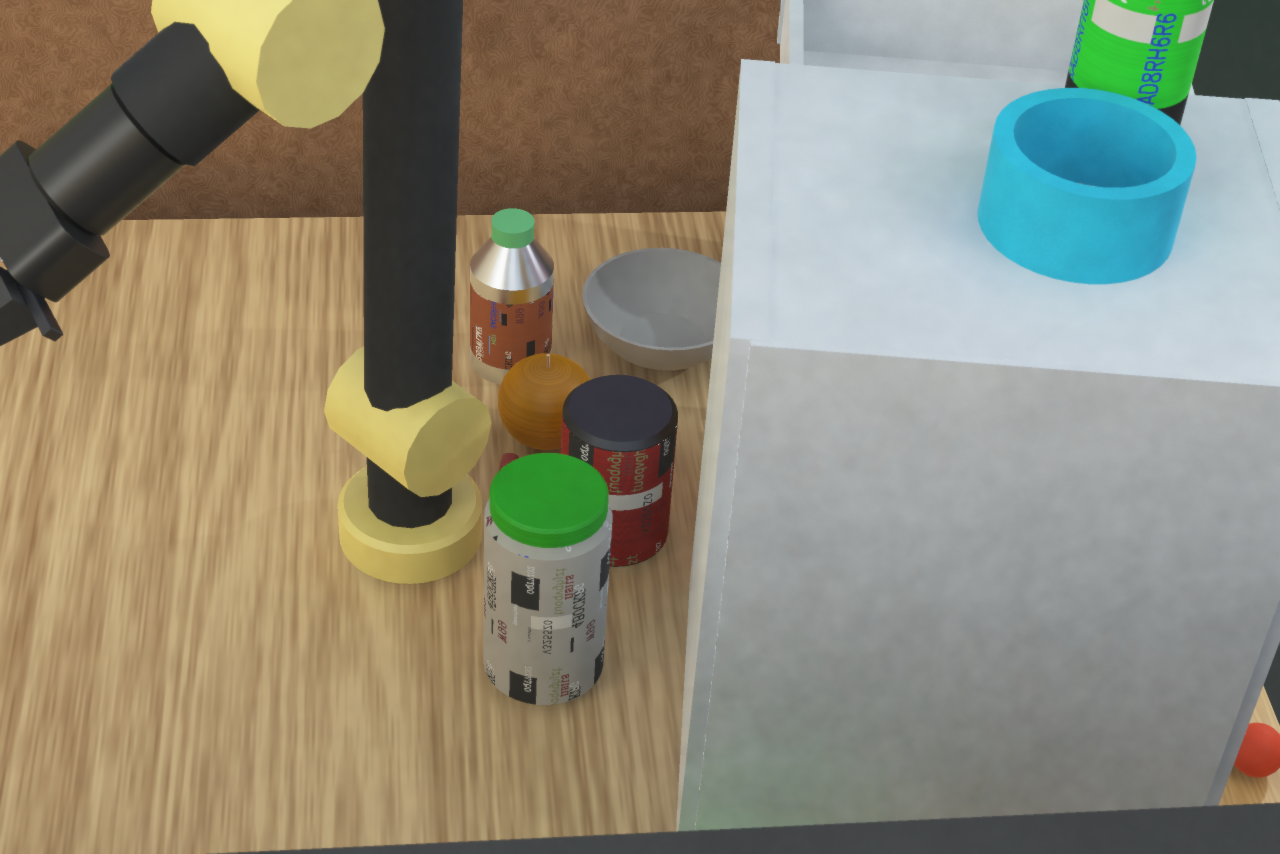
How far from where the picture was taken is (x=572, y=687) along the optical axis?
1.26 metres

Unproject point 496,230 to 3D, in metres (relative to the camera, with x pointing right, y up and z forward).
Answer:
(-0.099, 0.136, 1.430)

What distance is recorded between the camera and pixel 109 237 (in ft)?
5.27

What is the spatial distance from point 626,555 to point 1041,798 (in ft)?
1.16

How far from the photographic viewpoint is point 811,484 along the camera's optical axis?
966mm

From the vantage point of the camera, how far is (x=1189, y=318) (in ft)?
3.10

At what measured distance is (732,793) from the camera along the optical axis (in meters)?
1.12

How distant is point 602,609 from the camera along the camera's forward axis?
4.060 ft

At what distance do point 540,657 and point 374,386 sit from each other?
0.20m

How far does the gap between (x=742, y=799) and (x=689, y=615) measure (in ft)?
0.62

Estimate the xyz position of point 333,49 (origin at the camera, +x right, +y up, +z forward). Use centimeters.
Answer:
(-13.6, 16.8, 91.9)

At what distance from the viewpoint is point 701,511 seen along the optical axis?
1.19 meters

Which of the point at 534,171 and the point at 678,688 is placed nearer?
the point at 678,688

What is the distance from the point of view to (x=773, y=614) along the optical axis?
3.359 ft

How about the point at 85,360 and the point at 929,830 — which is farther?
the point at 85,360

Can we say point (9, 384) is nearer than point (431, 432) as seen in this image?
No

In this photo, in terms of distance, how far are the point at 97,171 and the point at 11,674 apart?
0.45m
